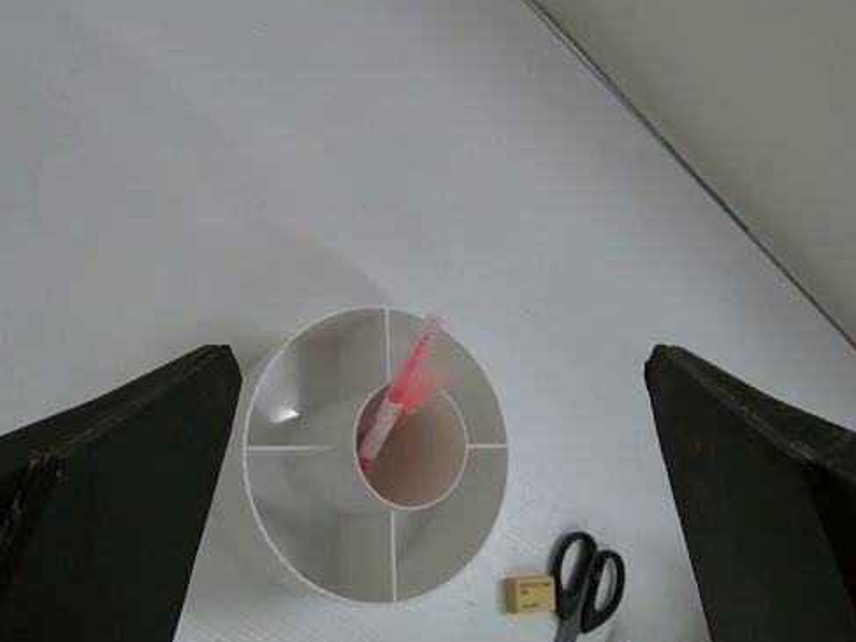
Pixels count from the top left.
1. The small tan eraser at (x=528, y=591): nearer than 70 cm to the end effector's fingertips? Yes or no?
yes
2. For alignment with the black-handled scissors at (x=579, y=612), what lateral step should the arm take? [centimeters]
right by 8.5 cm
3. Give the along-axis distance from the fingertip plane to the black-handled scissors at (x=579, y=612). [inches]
1.7 in
